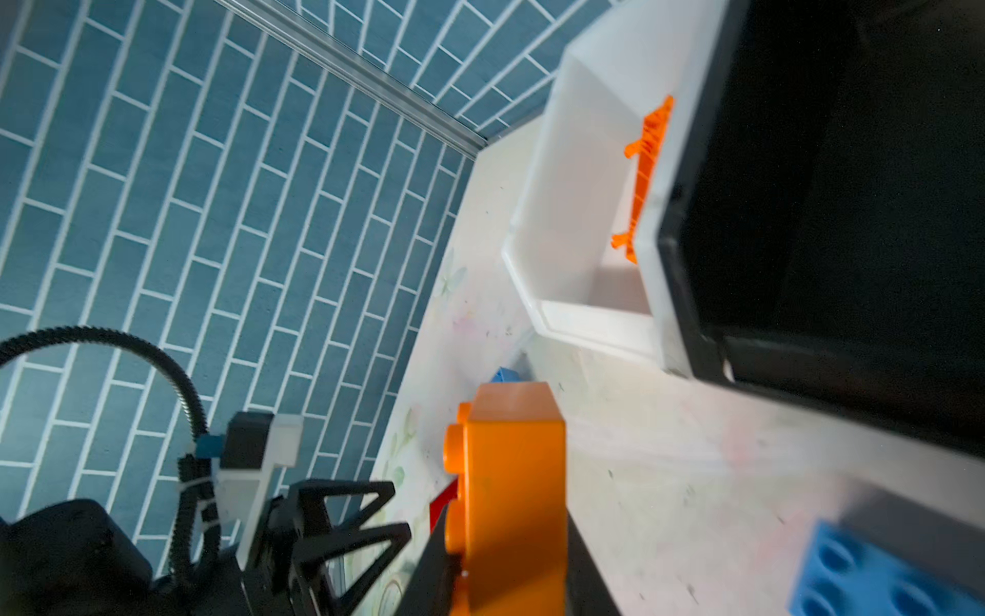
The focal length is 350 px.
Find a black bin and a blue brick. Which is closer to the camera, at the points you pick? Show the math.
Black bin: pixel (822, 234), depth ≈ 15.0 cm
Blue brick: pixel (200, 283), depth ≈ 50.3 cm
Depths: 15.0 < 50.3
Answer: black bin
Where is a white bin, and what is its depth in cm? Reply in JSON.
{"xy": [590, 174], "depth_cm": 24.6}
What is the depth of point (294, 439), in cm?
22.9
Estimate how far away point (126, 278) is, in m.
0.47
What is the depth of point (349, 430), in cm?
63.4
